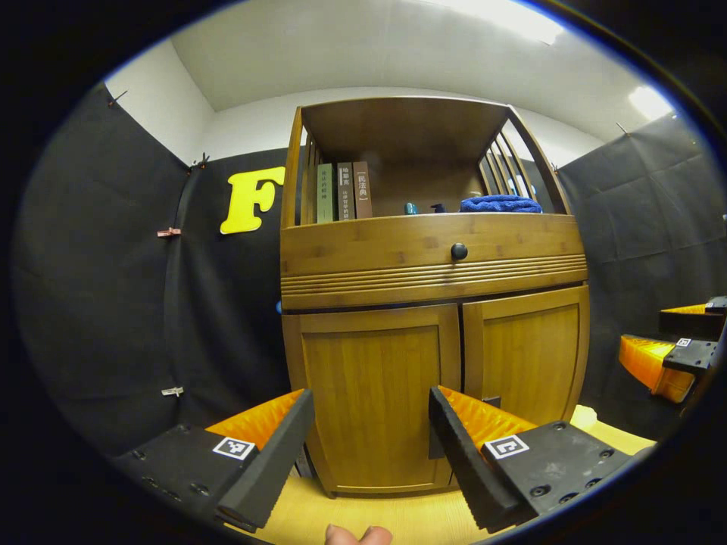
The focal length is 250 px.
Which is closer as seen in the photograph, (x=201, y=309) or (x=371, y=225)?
(x=371, y=225)

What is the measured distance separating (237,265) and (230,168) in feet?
1.759

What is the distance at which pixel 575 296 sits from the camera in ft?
1.034

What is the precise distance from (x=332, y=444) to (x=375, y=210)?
2.456ft

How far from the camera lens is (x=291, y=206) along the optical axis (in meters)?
0.442

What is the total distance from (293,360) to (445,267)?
0.957ft

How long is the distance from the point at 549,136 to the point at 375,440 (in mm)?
1975

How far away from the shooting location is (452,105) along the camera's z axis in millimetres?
474

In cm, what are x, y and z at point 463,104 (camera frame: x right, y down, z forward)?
(26.6, -52.0, 46.5)

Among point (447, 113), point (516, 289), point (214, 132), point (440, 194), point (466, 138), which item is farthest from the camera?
point (214, 132)

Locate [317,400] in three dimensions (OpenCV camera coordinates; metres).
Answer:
(-0.078, 0.243, 0.349)

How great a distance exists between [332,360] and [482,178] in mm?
842

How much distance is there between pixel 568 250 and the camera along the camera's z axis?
328 millimetres

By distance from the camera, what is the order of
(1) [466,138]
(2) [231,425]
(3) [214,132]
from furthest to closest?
1. (3) [214,132]
2. (1) [466,138]
3. (2) [231,425]

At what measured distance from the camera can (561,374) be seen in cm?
30.1

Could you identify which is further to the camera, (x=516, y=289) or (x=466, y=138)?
(x=466, y=138)

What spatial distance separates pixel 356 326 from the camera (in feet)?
1.169

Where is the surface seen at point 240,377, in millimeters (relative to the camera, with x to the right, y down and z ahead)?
(-465, 442, 747)

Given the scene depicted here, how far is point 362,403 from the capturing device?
344 mm

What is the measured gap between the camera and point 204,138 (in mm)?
974

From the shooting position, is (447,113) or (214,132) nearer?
(447,113)

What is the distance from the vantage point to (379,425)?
0.337 metres

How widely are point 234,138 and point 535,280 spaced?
144.3cm
